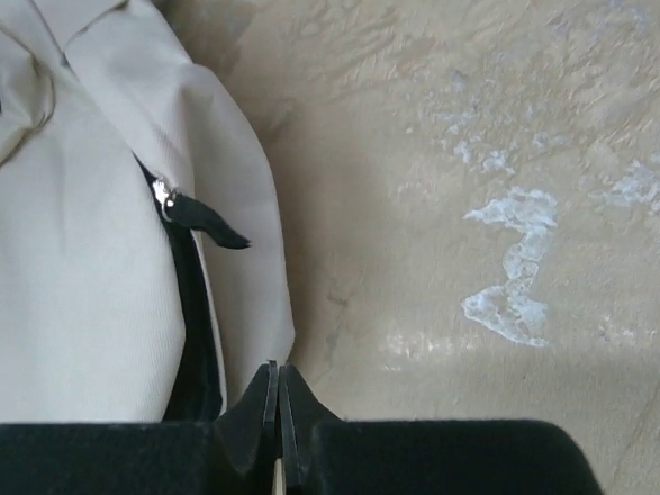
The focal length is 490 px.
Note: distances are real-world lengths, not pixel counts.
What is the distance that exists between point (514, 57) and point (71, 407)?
23.5cm

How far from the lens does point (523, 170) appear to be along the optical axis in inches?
7.74

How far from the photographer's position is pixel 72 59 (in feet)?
0.76

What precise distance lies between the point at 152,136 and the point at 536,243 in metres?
0.15

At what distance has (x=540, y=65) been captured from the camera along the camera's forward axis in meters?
0.20

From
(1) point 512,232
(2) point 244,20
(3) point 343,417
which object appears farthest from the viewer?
(2) point 244,20

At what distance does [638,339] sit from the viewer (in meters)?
0.17

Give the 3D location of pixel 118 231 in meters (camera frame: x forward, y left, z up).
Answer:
(0.189, 0.085, 0.007)

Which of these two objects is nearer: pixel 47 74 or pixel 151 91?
pixel 151 91

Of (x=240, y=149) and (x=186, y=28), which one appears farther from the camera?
(x=186, y=28)

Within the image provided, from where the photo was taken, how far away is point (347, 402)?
0.23m

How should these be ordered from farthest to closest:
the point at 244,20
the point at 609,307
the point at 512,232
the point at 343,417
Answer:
1. the point at 244,20
2. the point at 343,417
3. the point at 512,232
4. the point at 609,307

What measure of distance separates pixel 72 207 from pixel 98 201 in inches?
0.75

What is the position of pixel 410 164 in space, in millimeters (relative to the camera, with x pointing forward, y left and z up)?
(224, -36, 37)

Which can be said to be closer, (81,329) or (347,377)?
(81,329)

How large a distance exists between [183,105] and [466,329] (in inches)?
5.74

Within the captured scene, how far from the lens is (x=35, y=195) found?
224 mm

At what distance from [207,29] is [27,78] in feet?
0.40

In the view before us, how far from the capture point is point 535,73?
0.20 m

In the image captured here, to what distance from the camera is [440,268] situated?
210 millimetres

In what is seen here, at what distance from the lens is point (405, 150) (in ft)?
0.74

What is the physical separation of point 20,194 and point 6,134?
3.4cm

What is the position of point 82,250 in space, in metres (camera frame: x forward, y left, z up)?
(0.200, 0.106, -0.001)
